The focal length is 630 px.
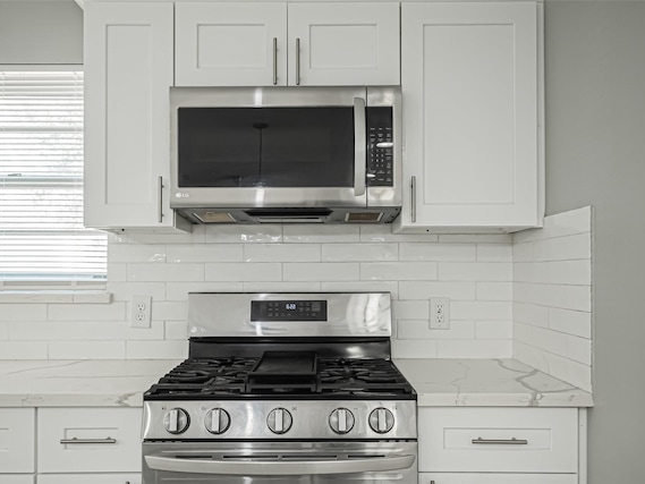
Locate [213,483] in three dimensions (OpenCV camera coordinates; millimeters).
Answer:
(-313, 695, 1813)

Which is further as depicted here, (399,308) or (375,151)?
(399,308)

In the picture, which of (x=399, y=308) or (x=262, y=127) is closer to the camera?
(x=262, y=127)

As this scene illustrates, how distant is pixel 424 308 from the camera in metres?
2.55

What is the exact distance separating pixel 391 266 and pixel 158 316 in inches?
38.1

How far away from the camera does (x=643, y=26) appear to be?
70.1 inches

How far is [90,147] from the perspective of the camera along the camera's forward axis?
2.20m

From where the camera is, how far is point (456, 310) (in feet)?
8.39

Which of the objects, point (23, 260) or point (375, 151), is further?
point (23, 260)

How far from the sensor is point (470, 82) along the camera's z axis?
7.23ft

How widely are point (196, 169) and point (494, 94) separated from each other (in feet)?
3.48

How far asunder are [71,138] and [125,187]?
58 centimetres

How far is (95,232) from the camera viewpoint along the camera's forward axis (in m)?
2.61

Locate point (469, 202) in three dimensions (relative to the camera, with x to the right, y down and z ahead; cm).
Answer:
(51, -14, 221)

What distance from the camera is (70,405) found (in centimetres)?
189

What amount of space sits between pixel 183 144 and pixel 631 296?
4.79 feet

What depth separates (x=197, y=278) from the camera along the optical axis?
2558 millimetres

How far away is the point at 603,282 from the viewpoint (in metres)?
1.82

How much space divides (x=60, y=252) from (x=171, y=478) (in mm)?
1199

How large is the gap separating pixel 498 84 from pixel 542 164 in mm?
321

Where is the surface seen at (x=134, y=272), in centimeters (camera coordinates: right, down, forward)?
(-76, 12, 256)
